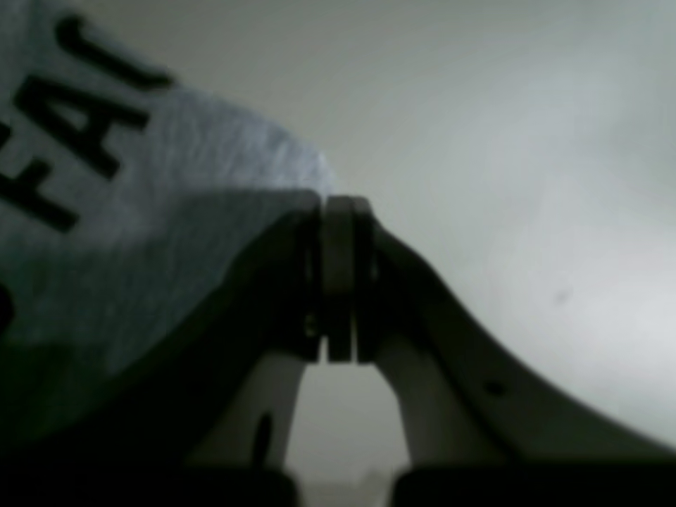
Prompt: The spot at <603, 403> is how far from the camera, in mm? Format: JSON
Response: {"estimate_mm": 143}

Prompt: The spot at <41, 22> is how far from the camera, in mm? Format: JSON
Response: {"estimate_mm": 109}

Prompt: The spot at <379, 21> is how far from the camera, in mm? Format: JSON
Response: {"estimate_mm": 137}

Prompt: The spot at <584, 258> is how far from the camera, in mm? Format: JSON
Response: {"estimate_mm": 143}

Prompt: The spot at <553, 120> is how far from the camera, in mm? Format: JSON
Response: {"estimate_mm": 142}

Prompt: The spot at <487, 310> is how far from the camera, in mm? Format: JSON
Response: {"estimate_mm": 143}

